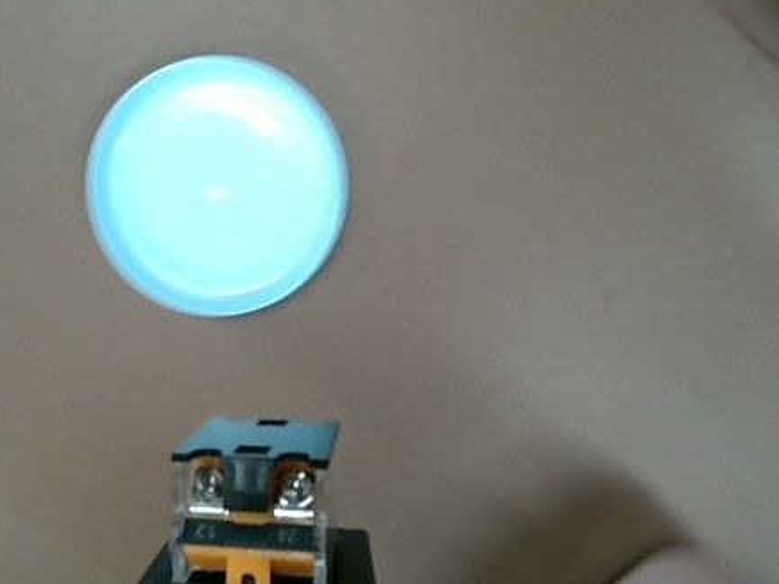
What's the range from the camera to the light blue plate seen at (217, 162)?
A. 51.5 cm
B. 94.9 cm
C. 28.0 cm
A
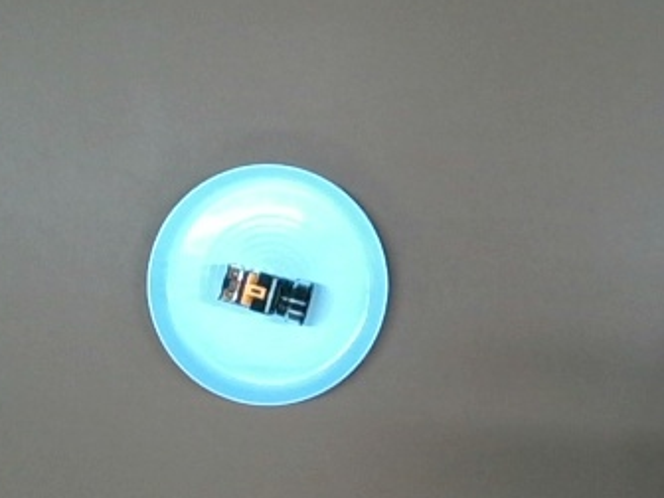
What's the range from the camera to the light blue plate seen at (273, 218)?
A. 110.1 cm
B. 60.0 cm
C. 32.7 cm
B
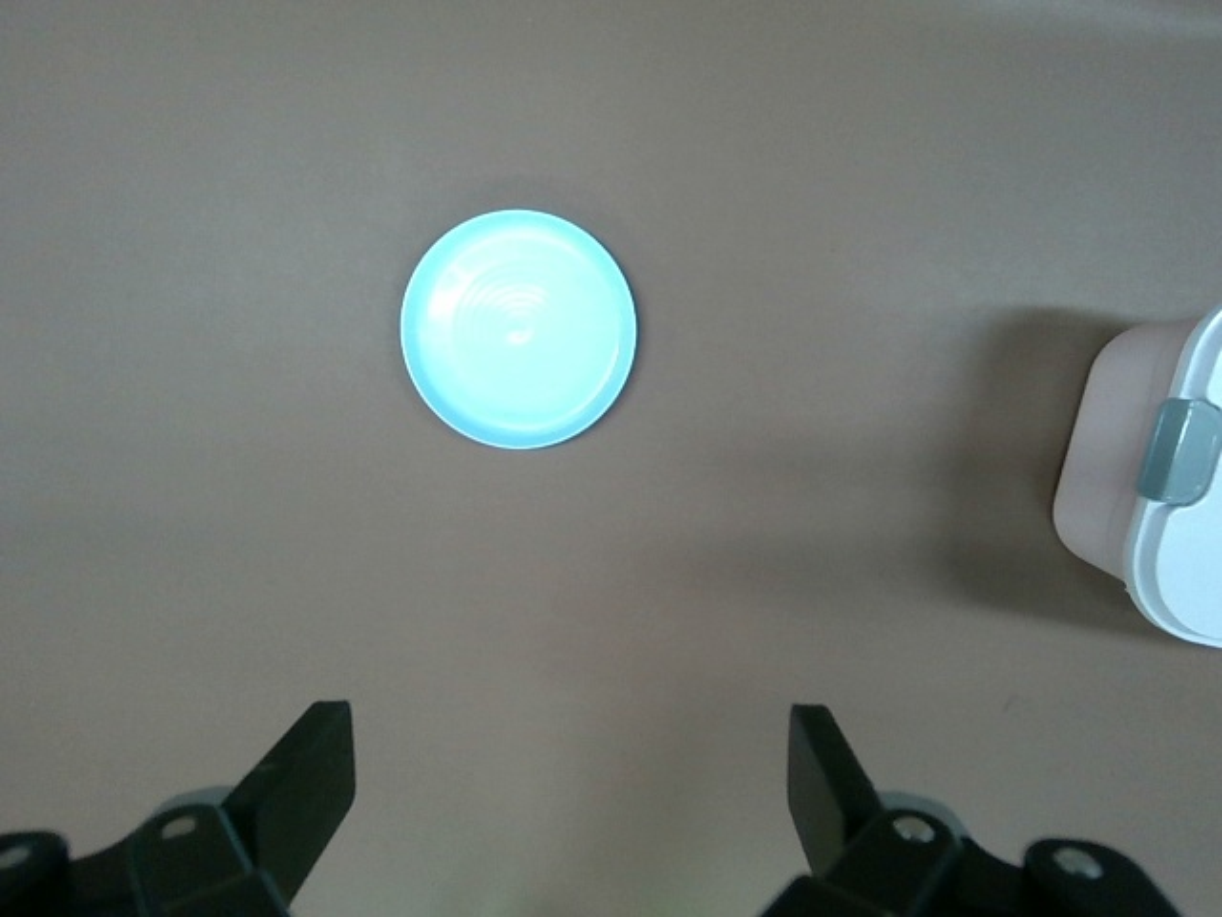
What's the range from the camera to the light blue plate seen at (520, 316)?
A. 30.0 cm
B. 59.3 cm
B
